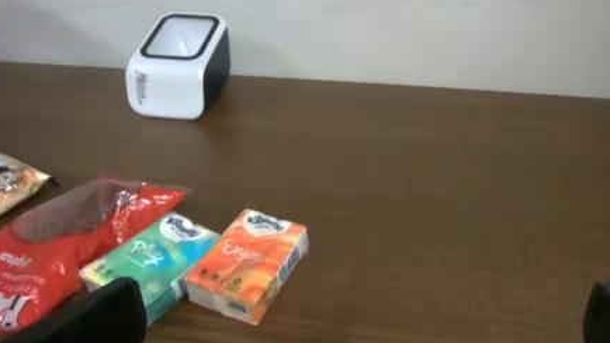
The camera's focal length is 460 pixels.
need width of the orange pack located at (x=236, y=279)
Answer in a sentence.
Answer: From the image, the width of the orange pack located at (x=236, y=279) is estimated at 50 millimetres.
The orange pack located at (x=236, y=279) length? Answer in a sentence.
Answer: The longest visible dimension of the orange pack located at (x=236, y=279) is 71 millimetres.
i need the depth for the teal pack located at (x=156, y=257)
Answer in a sentence.
Answer: Relative to the camera, the teal pack located at (x=156, y=257) sits at a depth of 291 millimetres.
How far back from the lens is the orange pack located at (x=236, y=279)? Answer in a sentence.
Answer: The image puts the orange pack located at (x=236, y=279) at a depth of 281 millimetres.
